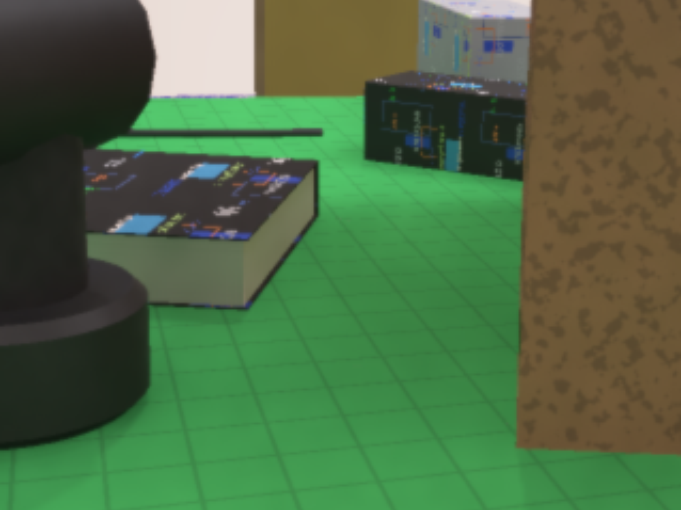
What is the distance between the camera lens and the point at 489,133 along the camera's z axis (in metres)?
0.688

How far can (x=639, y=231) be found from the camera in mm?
339

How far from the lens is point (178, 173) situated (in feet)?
1.867

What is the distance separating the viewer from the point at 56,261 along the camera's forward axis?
37.1cm

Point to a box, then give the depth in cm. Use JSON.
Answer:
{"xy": [447, 122], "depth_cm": 69.9}

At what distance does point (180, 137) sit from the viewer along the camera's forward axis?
2.579 ft

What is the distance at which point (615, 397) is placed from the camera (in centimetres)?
35.2
